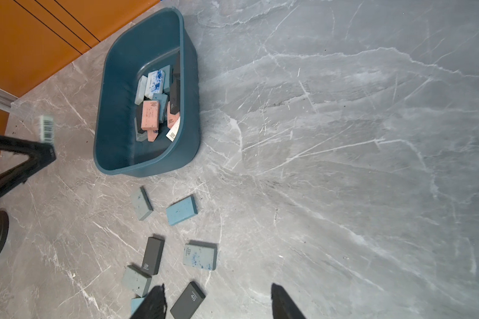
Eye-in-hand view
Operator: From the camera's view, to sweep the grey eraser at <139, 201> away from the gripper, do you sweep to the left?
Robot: yes
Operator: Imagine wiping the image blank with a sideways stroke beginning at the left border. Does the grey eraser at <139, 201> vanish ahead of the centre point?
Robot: yes
